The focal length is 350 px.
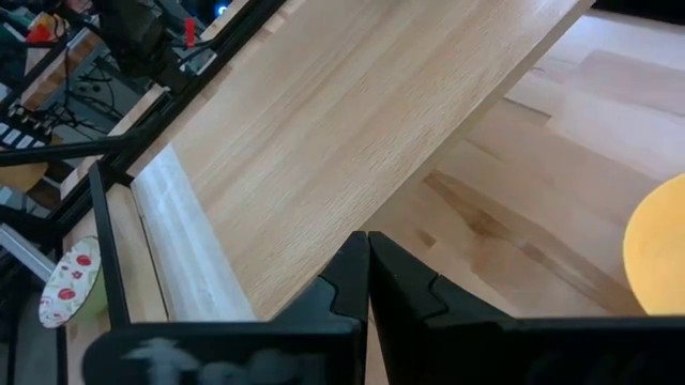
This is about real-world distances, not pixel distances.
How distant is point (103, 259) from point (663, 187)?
320 millimetres

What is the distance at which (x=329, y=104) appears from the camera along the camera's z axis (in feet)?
0.71

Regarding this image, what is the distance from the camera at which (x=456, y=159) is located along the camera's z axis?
0.32 m

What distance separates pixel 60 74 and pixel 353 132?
5.471 feet

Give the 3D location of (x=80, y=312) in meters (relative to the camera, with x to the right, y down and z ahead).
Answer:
(-0.328, 0.151, 0.436)

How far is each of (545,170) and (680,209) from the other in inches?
3.45

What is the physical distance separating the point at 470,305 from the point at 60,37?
6.098 feet

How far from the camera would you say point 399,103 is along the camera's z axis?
0.19m

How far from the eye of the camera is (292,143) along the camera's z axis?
0.21 meters

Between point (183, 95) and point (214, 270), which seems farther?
point (183, 95)

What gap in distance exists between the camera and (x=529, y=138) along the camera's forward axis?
0.30 metres

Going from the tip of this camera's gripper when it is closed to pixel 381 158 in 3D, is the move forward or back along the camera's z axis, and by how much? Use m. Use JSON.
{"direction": "forward", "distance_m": 0.068}

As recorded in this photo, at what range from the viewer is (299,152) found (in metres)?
0.21

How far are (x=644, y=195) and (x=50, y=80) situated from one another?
180.7 cm

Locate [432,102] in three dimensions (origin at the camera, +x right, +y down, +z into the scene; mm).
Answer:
(47, -46, 177)

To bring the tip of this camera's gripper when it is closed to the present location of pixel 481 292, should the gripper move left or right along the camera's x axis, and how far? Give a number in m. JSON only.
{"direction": "right", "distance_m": 0.095}

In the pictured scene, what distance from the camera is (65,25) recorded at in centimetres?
139.5

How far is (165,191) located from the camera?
261 mm

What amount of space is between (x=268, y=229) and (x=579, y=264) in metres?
0.21

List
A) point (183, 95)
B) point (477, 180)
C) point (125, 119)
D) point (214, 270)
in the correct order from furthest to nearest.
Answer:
point (125, 119), point (183, 95), point (477, 180), point (214, 270)

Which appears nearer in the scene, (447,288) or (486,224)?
(447,288)

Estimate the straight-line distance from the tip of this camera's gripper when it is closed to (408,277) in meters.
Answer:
0.04

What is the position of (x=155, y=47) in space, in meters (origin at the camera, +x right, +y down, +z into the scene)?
(-0.298, -0.235, 0.557)

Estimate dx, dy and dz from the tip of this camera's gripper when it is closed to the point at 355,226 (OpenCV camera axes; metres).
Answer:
(-0.003, -0.003, 0.058)

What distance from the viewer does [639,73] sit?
0.28 metres

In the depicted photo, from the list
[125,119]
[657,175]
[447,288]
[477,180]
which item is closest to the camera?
[447,288]

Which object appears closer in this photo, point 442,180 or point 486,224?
point 486,224
